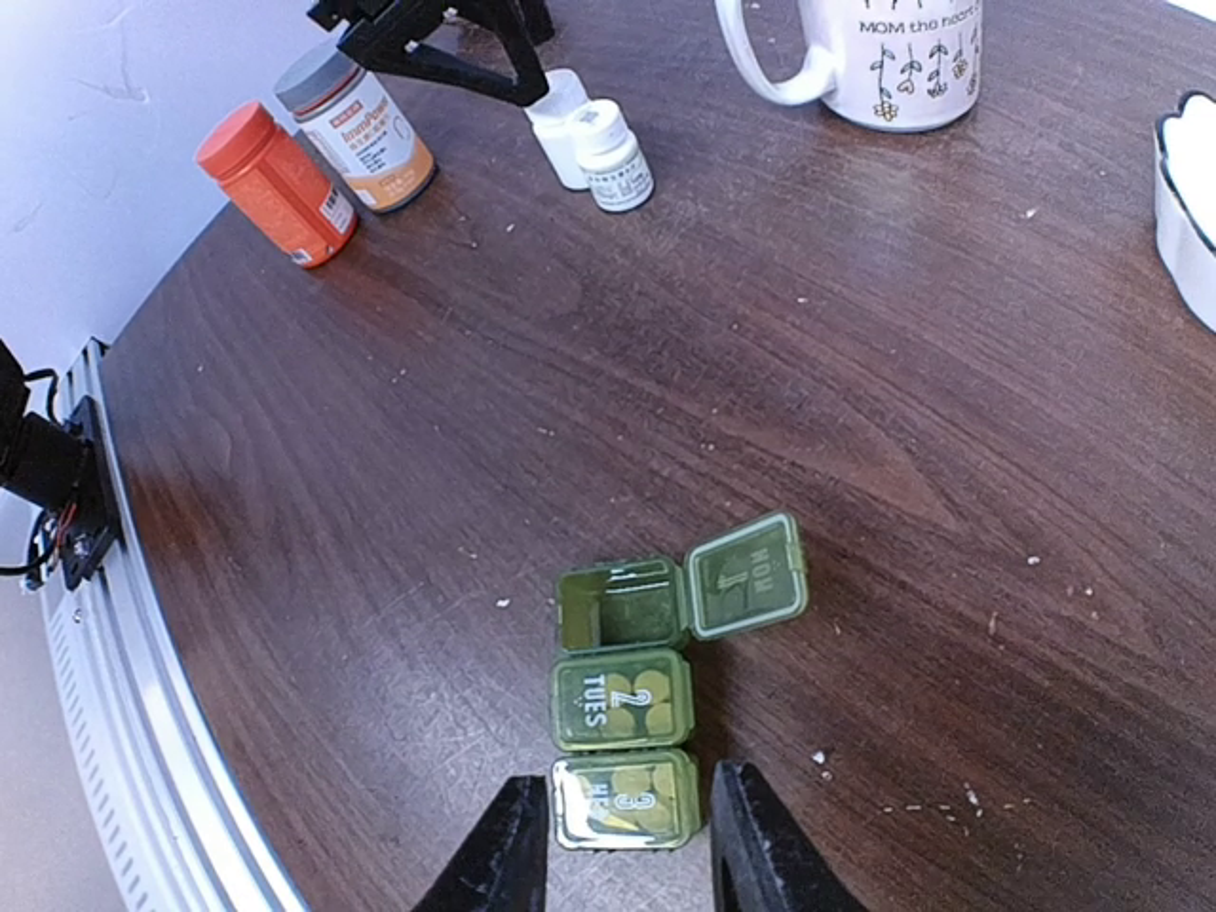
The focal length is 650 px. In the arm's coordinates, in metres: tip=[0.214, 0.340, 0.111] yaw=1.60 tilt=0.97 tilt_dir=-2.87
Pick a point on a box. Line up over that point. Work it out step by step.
Box: at (627, 730)
Spot straight below the gripper: (737, 785)
Offset right in the picture ≈ -0.026 m
Offset up in the picture ≈ 0.017 m
Picture right, in the arm's axes = (cos(yaw), sin(yaw)) = (cos(1.60), sin(1.60)) = (-0.029, 1.000)
Picture up, in the arm's axes = (-sin(yaw), cos(yaw)) = (-1.000, -0.029)
Move = offset right × picture right + offset up × picture up = -0.026 × (-0.029, 1.000) + 0.017 × (-1.000, -0.029) = (-0.016, -0.026) m
Target = tip + move = (0.214, 0.340) + (-0.016, -0.026) = (0.198, 0.314) m
Length of the move = √((-0.016)² + (-0.026)²) = 0.031 m
Lined up already (within 0.02 m)? 0.031 ≥ 0.02, so no
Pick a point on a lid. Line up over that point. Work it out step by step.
Lid: at (745, 576)
Spot straight below the gripper: (737, 785)
Offset right in the picture ≈ 0.012 m
Offset up in the picture ≈ 0.057 m
Picture right, in the arm's axes = (cos(yaw), sin(yaw)) = (cos(1.60), sin(1.60)) = (-0.029, 1.000)
Picture up, in the arm's axes = (-sin(yaw), cos(yaw)) = (-1.000, -0.029)
Move = offset right × picture right + offset up × picture up = 0.012 × (-0.029, 1.000) + 0.057 × (-1.000, -0.029) = (-0.057, 0.010) m
Target = tip + move = (0.214, 0.340) + (-0.057, 0.010) = (0.157, 0.350) m
Length of the move = √((-0.057)² + 0.010²) = 0.058 m
Lined up already (within 0.02 m)? 0.058 ≥ 0.02, so no
